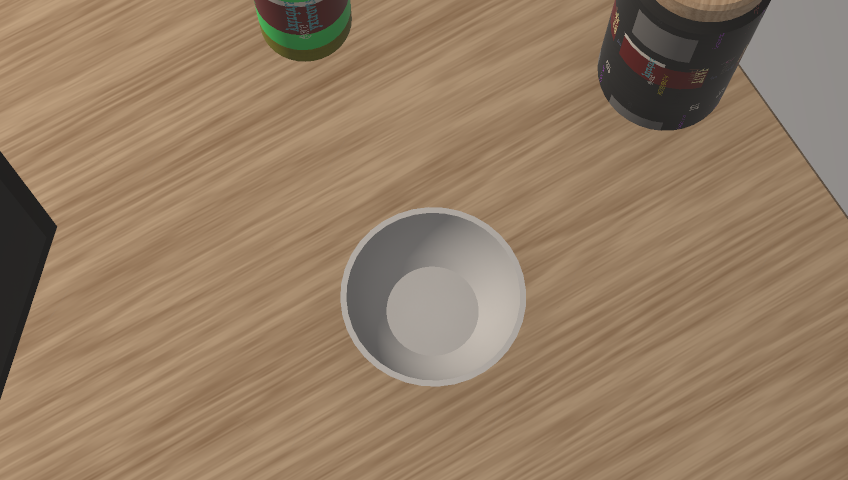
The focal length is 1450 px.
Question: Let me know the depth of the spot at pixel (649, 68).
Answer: I'd estimate 27.9 inches.

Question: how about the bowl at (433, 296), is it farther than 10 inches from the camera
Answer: yes

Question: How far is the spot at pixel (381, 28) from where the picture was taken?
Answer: Looks like 31.3 inches.

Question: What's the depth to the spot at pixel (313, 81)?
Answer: 30.9 inches.

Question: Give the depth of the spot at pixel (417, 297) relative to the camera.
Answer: About 29.3 inches.

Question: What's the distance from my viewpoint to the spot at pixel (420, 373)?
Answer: It's about 28.3 inches away.

